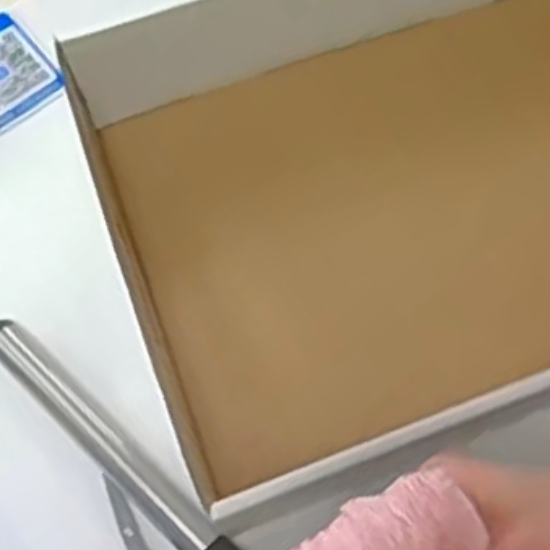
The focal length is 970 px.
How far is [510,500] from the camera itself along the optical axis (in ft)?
1.11

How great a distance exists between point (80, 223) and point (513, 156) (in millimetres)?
317

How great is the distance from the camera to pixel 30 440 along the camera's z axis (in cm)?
64.1

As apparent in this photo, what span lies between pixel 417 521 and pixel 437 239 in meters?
0.44

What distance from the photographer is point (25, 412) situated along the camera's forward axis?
64.5 centimetres

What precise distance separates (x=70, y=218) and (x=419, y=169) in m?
0.26

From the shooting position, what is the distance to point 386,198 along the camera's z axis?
743mm

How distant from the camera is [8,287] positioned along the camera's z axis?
0.68 metres

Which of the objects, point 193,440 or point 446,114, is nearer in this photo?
point 193,440

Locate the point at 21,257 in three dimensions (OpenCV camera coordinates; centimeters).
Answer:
(-17.4, -1.3, 68.7)

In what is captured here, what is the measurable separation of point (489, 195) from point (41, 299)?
33.0 cm

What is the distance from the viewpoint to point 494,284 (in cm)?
72.4

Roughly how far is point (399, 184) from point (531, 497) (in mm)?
426

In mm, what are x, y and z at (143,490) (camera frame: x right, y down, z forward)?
(-80, 132, 613)

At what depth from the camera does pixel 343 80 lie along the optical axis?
2.413ft

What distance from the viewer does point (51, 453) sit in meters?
0.64

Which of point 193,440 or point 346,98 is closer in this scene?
point 193,440

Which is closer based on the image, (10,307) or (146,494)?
(146,494)

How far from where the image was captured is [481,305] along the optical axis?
728 mm

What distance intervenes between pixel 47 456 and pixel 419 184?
1.076 feet

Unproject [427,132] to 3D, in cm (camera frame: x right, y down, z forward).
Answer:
(11.6, -10.8, 72.8)
